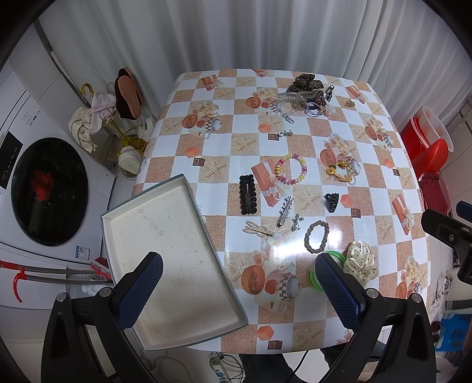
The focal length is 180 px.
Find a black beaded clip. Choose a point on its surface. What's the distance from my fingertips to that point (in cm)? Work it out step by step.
Where the fingertips would meet: pixel (237, 248), depth ≈ 13.1 cm
Black beaded clip: pixel (248, 198), depth ≈ 34.0 cm
Ahead = object depth − fingertip depth = 34.0 − 13.1 = 20.9 cm
Right of the fingertips ≈ 1.9 cm
Down from the fingertips ≈ -4.0 cm
Distance = √(ahead² + right² + down²) = √(20.9² + 1.9² + (-4.0)²) = 21.4 cm
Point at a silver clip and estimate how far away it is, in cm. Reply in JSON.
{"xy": [284, 206], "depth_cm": 33.2}
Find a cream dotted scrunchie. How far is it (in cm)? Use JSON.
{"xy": [359, 260], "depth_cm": 25.1}
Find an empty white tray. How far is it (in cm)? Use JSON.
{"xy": [168, 259], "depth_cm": 30.2}
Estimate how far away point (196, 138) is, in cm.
40.0
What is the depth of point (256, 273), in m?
0.29
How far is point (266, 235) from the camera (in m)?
0.32
